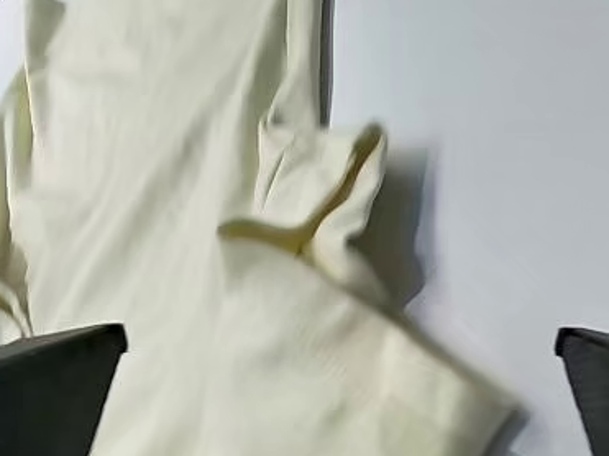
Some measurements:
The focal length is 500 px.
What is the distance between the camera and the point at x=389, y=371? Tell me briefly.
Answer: That's 12.6 cm.
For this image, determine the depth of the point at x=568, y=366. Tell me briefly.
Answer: It's about 8.6 cm away.
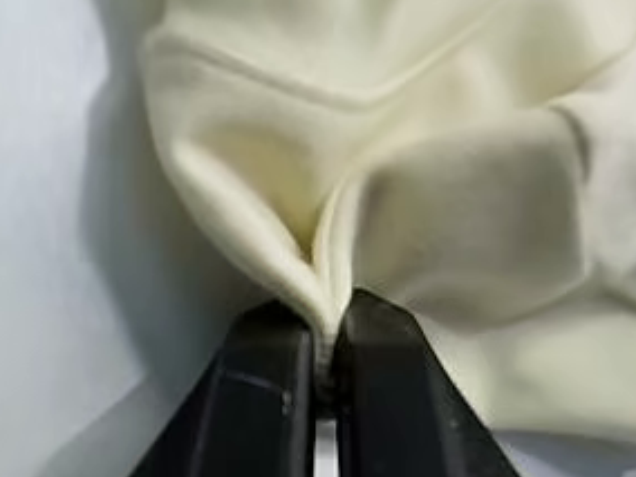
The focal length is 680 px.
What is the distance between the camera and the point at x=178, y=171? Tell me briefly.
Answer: That's 8.1 cm.
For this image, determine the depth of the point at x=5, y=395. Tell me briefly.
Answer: It's about 7.8 cm away.
